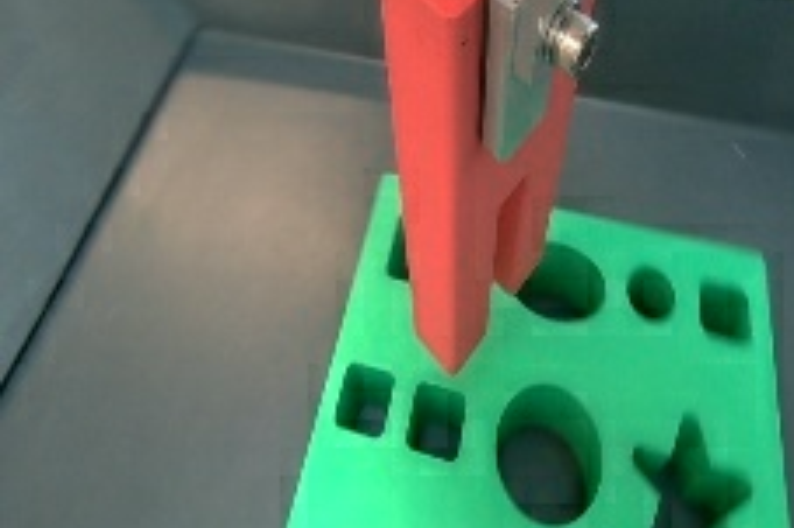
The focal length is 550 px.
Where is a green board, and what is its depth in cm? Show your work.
Position in the image: (606, 463)
Opposite edges: (320, 410), (778, 410)
Span in pixels = 778 - 320 = 458 px
True span ≈ 23.5 cm
Distance from the camera = focal length · true span / span in pixels = 550 · 23.5 / 458 = 28.2 cm
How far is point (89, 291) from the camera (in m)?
0.380
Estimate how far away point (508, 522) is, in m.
0.258
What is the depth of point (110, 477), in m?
0.324
